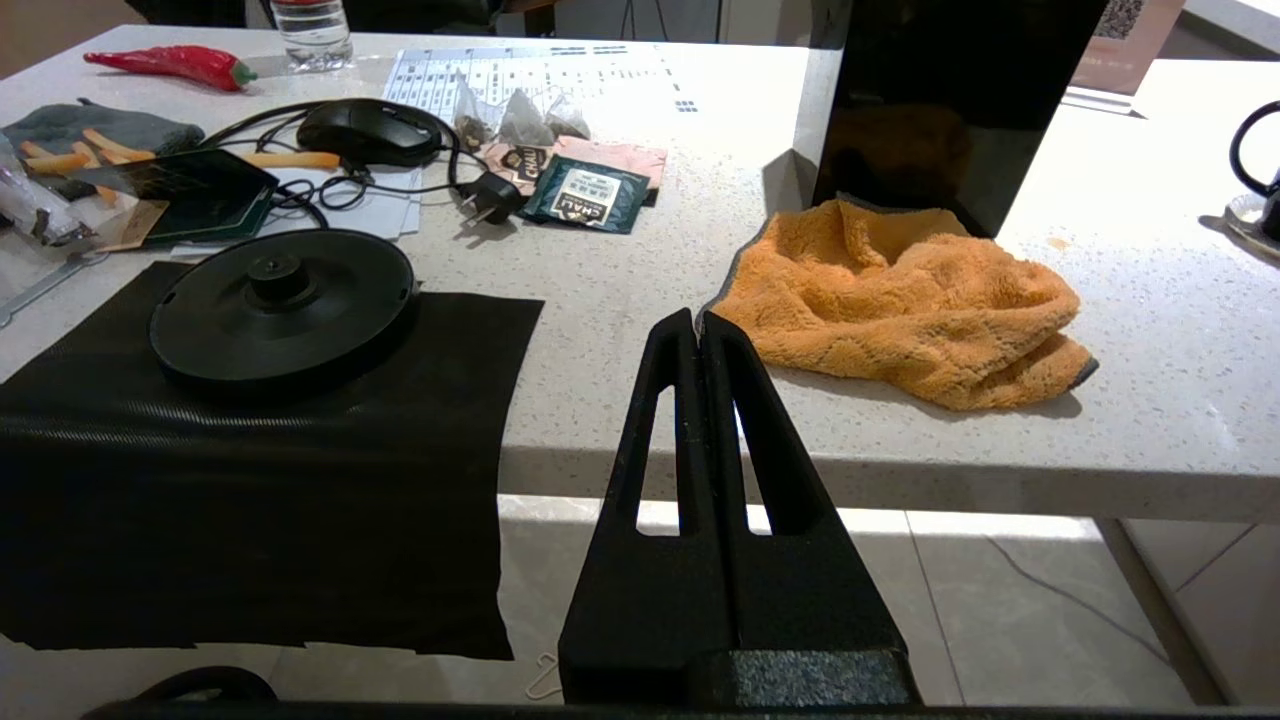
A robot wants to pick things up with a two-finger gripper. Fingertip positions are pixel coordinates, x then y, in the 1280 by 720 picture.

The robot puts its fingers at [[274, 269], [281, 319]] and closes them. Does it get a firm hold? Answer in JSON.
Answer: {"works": true}

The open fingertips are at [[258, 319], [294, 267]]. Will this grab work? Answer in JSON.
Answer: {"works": true}

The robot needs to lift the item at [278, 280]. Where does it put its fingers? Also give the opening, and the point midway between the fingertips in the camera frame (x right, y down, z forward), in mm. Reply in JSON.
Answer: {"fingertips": [[232, 314], [332, 268]], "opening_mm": 57, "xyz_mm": [-191, -46, 357]}

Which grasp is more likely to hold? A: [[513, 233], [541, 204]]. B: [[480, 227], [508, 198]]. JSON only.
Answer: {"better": "B", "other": "slips"}

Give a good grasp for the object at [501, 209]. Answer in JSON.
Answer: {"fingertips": [[460, 197], [532, 226]]}

